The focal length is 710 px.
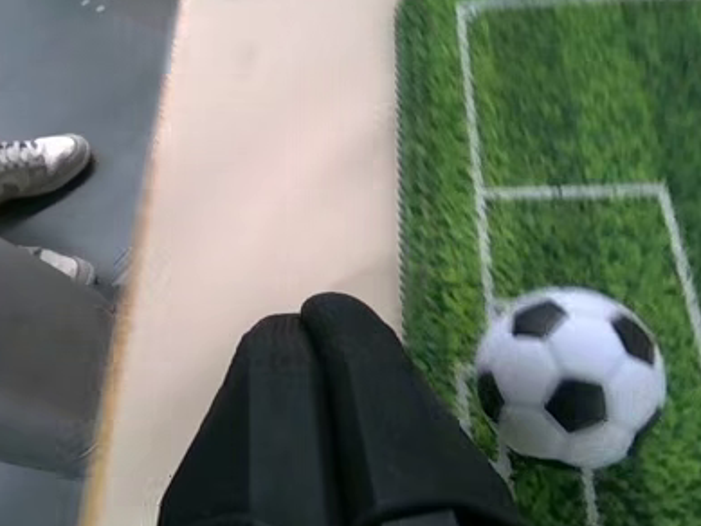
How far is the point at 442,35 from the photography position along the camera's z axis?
14.7 centimetres

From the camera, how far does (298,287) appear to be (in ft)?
0.394

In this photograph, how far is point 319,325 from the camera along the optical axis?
8.3cm

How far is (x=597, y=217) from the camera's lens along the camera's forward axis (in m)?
0.123

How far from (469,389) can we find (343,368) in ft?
0.131

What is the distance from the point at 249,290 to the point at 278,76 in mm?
51

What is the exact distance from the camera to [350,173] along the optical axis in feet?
0.432

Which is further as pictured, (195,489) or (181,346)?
(181,346)

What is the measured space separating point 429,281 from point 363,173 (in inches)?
1.01

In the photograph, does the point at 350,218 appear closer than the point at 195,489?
No

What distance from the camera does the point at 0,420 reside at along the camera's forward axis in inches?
12.26

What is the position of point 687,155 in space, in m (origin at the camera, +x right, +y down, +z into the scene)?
(0.057, -0.018, 0.128)

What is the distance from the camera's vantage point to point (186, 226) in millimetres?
128

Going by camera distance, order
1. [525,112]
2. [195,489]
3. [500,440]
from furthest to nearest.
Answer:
[525,112], [500,440], [195,489]

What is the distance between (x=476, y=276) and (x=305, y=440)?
6.0cm

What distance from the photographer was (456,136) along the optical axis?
0.438 feet

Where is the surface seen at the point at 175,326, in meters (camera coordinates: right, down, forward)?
(-0.029, 0.011, 0.117)

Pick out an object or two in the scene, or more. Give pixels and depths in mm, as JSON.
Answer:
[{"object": "ball", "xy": [572, 379], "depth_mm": 91}]
